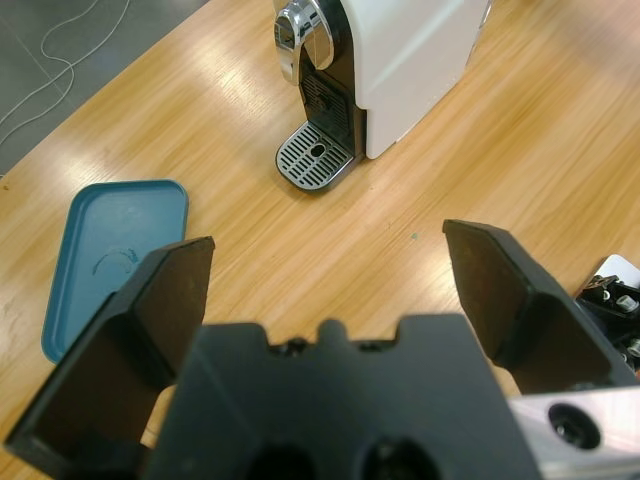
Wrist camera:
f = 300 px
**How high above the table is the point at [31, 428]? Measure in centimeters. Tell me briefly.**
Its height is 29.9 cm.

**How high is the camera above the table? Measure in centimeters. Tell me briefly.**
It's 34.7 cm up.

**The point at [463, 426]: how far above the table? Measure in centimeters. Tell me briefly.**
It's 30.0 cm up.

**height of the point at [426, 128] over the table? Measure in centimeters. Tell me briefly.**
Its height is 0.0 cm.

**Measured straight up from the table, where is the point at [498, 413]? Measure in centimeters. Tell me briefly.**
It's 29.8 cm up.

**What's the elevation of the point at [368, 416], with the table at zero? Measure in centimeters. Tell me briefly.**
Its height is 30.1 cm.

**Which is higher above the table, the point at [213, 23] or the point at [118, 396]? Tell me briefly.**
The point at [118, 396] is higher.

